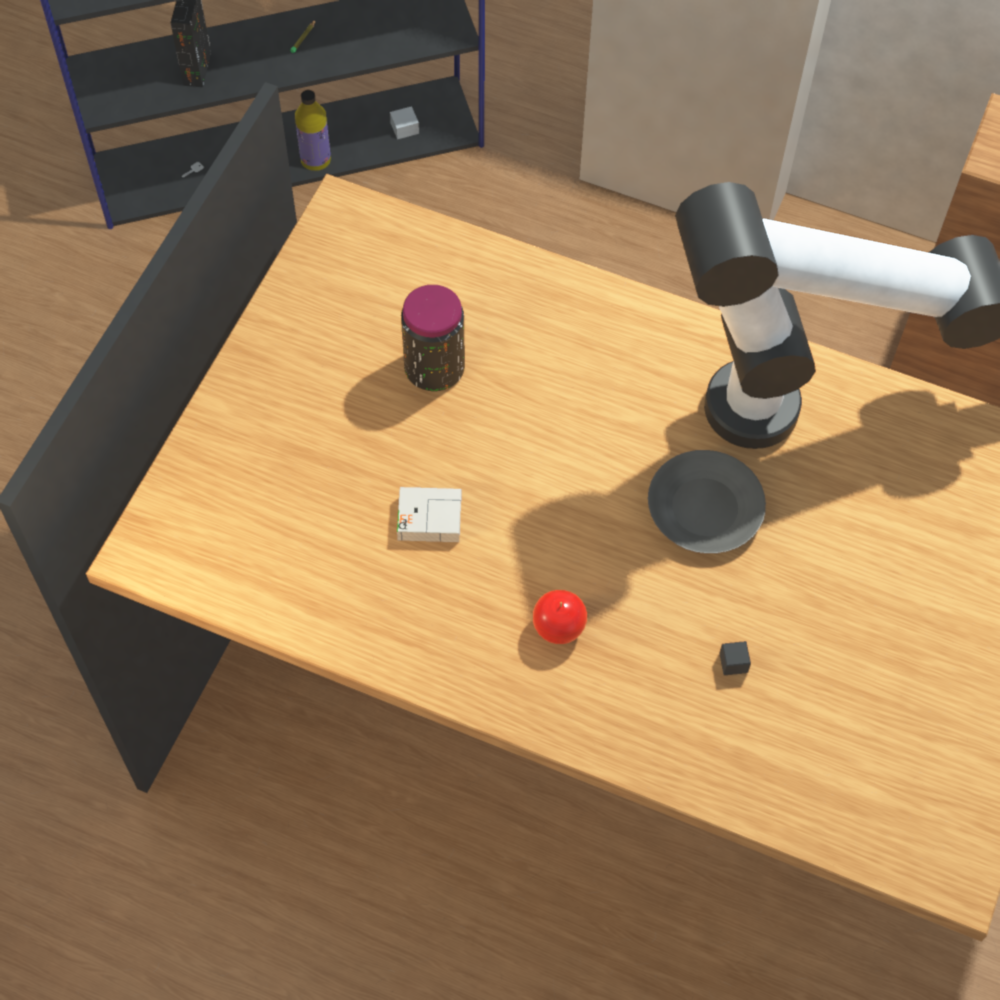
Query: How far is the plate at (x=706, y=501) to the jar at (x=433, y=337), in m? A rough figure will do.
Result: 0.4
Query: What's the distance from my viewpoint to the plate at (x=706, y=501), in m? A rough figure will do.
Result: 2.4
Query: Estimate the distance from the camera to the cube at (x=735, y=658). Answer in m. A rough figure will do.
Result: 2.3
Query: How far is the box at (x=429, y=514) from me, looking through this camera, in m? A rough figure will do.
Result: 2.4
Query: camera to the jar at (x=433, y=337) distance pls
Answer in m. A rough figure will do.
Result: 2.4
Query: Could you estimate how far the surface at (x=675, y=537) is from the camera, in m? A rough figure will do.
Result: 2.4
